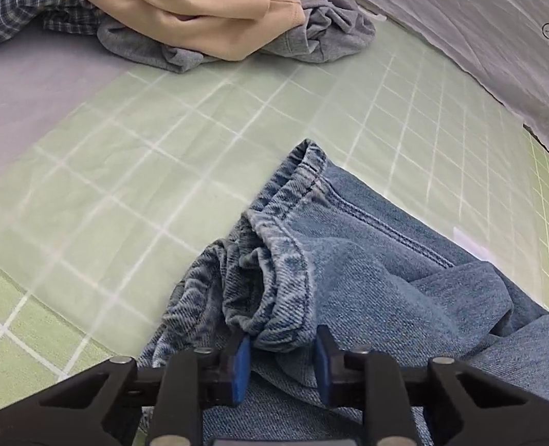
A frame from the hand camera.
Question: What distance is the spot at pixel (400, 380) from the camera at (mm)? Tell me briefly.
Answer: In camera coordinates, the spot at pixel (400, 380) has a depth of 83 millimeters.

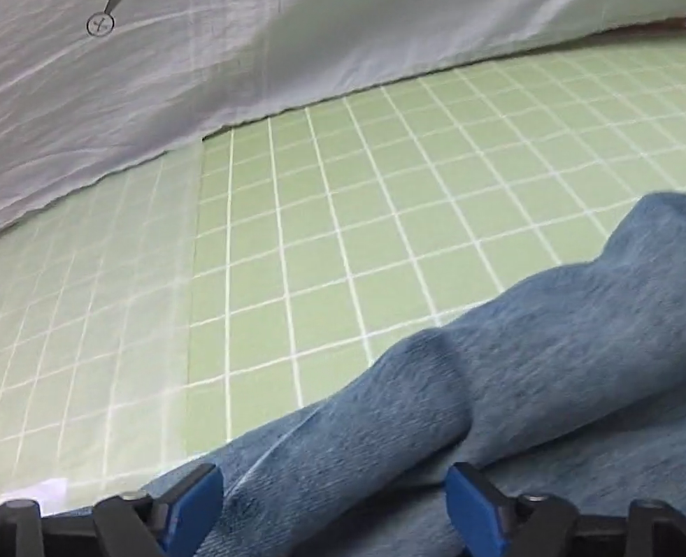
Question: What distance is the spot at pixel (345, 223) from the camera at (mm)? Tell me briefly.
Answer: In camera coordinates, the spot at pixel (345, 223) has a depth of 345 millimeters.

